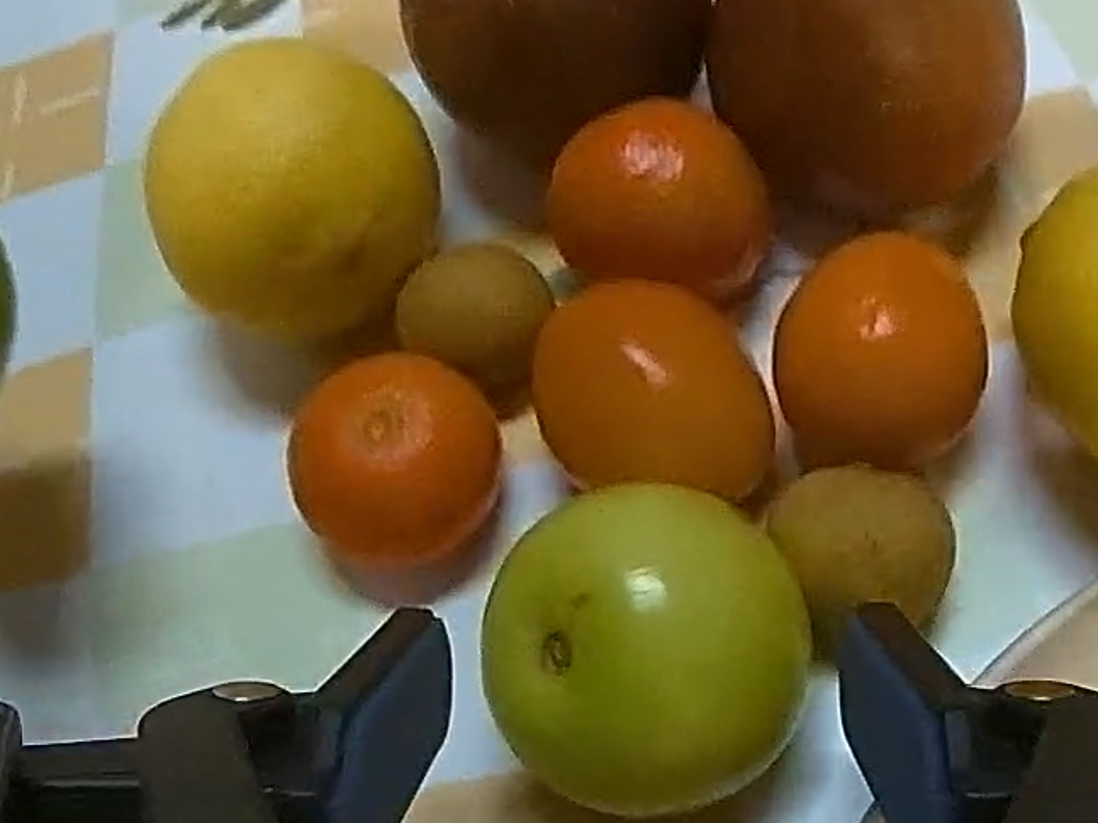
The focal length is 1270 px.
Operator: Measured side to side, is the apple at (649,647) larger than 3cm? True or false?
Robot: True.
Operator: depth from camera for the apple at (649,647)
In cm, please.
Robot: ~16.3cm.
